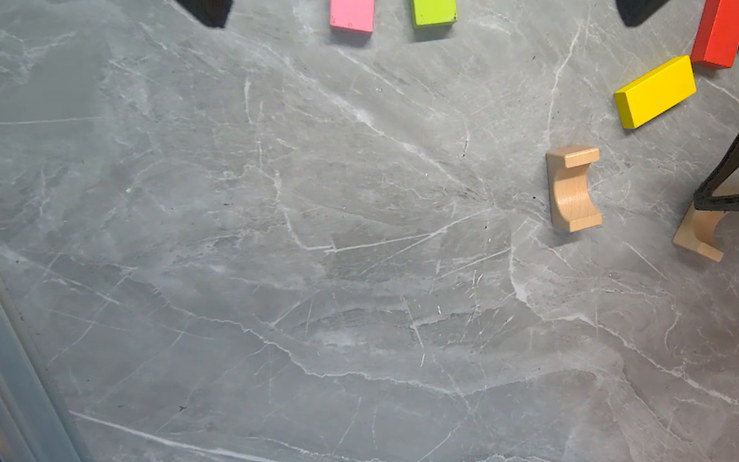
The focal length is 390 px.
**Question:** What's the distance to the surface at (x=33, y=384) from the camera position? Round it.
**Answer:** 34 cm

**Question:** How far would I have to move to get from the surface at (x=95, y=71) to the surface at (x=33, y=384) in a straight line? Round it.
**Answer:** 23 cm

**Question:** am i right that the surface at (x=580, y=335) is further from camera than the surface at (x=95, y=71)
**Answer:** yes

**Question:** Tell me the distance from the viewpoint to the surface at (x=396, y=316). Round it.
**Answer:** 34 cm

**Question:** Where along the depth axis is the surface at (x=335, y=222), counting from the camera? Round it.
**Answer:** 31 cm

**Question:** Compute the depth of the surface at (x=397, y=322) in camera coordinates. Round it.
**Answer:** 34 cm

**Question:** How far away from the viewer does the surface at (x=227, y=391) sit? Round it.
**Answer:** 34 cm

